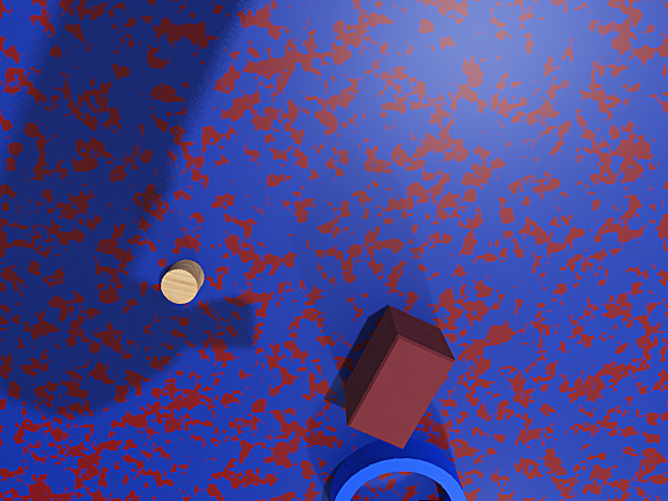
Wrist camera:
- depth at the spot at pixel (154, 188): 363 millimetres
- the block near (397, 377) distance from lens: 347 millimetres
- camera depth of the cylinder near (183, 281): 358 millimetres
- depth at the spot at pixel (348, 438): 415 millimetres
- the spot at pixel (652, 147) to the block near (397, 377) straight line: 214 millimetres
